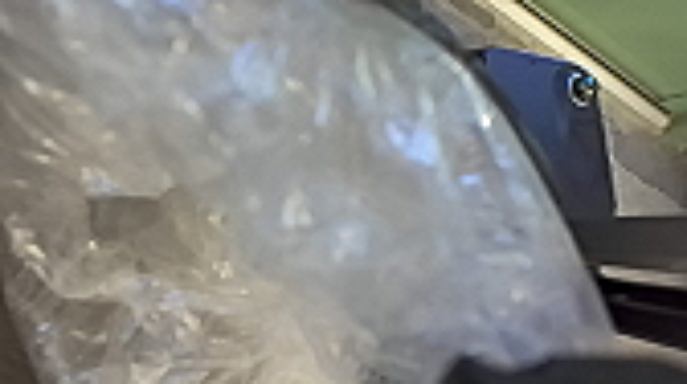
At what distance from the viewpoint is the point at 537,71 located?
0.581m

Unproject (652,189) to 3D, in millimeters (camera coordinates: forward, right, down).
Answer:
(1060, 884, -6)

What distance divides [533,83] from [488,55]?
0.279 ft

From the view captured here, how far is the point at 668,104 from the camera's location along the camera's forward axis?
3.490 feet

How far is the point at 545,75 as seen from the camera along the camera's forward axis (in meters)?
0.582

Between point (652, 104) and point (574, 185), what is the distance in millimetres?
742

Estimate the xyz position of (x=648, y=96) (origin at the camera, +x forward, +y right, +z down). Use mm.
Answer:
(1061, 873, -276)

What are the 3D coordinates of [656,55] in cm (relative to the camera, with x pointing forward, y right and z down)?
(105.7, 89.4, -39.2)

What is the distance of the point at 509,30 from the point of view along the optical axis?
924mm

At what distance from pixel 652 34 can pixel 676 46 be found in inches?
3.18

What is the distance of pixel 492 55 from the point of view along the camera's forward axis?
58.7 cm

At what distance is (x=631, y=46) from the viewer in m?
1.042

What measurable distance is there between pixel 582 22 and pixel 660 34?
0.852 feet

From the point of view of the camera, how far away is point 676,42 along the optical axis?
1054mm

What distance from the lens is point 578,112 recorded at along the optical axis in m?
0.592

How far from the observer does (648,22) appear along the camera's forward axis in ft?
3.447

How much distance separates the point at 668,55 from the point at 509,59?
0.845 metres

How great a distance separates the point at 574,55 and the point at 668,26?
318 millimetres
